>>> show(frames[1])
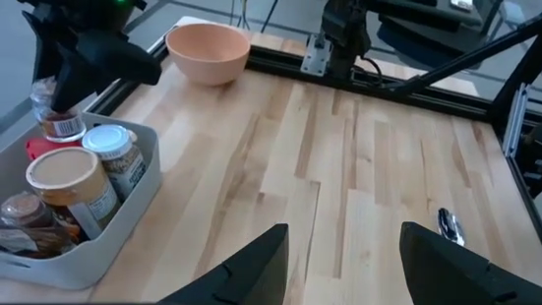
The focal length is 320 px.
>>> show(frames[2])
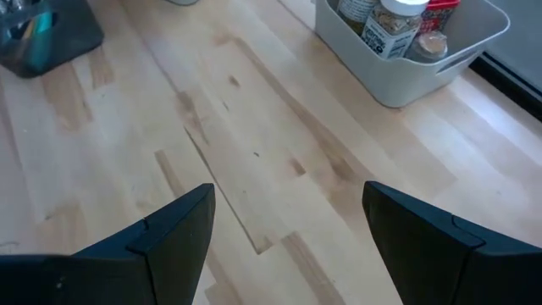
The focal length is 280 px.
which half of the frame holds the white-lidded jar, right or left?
right
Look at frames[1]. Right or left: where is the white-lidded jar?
left
